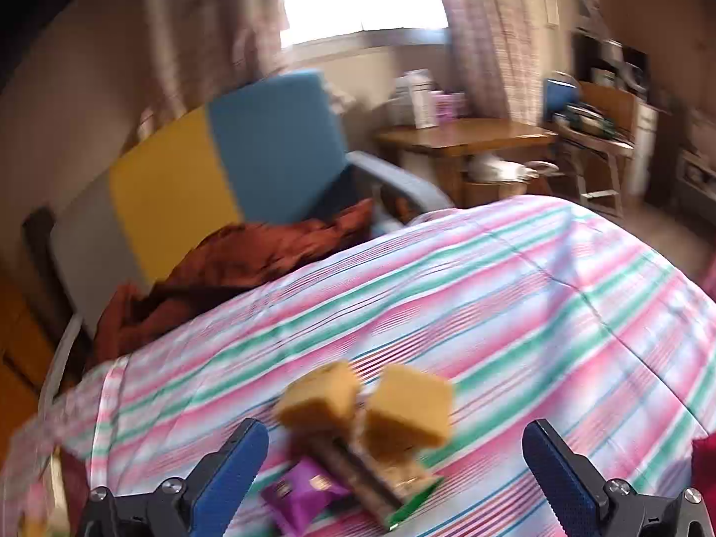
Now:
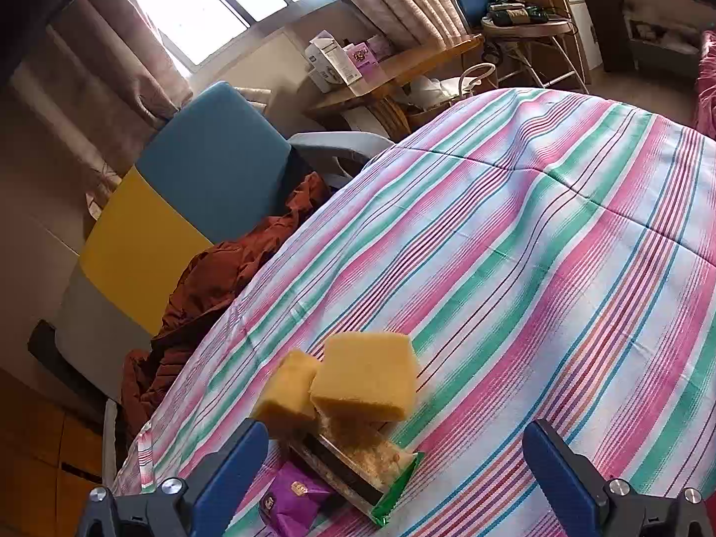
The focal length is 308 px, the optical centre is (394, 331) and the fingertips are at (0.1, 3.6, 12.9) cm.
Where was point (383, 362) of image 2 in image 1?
[432, 399]
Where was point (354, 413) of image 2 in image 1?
[389, 432]
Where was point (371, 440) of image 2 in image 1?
[402, 457]
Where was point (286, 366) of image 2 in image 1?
[337, 373]
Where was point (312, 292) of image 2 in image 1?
[357, 314]
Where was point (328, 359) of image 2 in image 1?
[381, 381]
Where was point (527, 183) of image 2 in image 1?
[563, 297]
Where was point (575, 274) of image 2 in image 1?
[581, 379]
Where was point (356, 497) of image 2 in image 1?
[378, 502]
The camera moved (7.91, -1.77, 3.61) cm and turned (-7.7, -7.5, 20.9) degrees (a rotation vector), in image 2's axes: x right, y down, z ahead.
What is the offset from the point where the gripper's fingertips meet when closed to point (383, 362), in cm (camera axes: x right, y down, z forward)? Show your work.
In image 1: (432, 399)
Lens distortion: small
Corrected for the turn = (432, 399) rotated by (7.7, 7.5, -20.9) degrees = (487, 333)
Shift in x = 487 - 383 = 104 px
Pixels from centre = 487 - 394 = 93 px
Depth = (focal length × move right - pixels from centre × move ahead) / shift = (308 × 7.91 - 93 × 3.61) / 104 = (2436.28 - 335.73) / 104 = 2100.55 / 104 = 20.2 cm
Right of the camera = (x - centre x) × depth / focal length = (383 - 394) × 20.2 / 308 = -0.7 cm
Down from the camera = (y - centre y) × depth / focal length = (362 - 331) × 20.2 / 308 = 2.0 cm
From the fingertips = (right, down, depth) - fingertips = (-0.7, 2.0, 20.2) - (0.1, 3.6, 12.9) = (-0.8, -1.6, 7.3) cm
Would the fingertips close on that exact spot? no
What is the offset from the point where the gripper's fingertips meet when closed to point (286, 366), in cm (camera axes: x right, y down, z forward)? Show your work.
In image 1: (337, 373)
Lens distortion: small
Corrected for the turn = (337, 373) rotated by (7.7, 7.5, -20.9) degrees = (388, 342)
Shift in x = 388 - 286 = 102 px
Pixels from centre = 388 - 394 = -6 px
Depth = (focal length × move right - pixels from centre × move ahead) / shift = (308 × 7.91 - (-6) × 3.61) / 102 = (2436.28 - (-21.66)) / 102 = 2457.94 / 102 = 24.1 cm
Right of the camera ≈ -8.9 cm
Down from the camera ≈ 2.9 cm
From the fingertips = (right, down, depth) - fingertips = (-8.9, 2.9, 24.1) - (0.1, 3.6, 12.9) = (-9.0, -0.7, 11.2) cm
Would the fingertips close on that exact spot? no
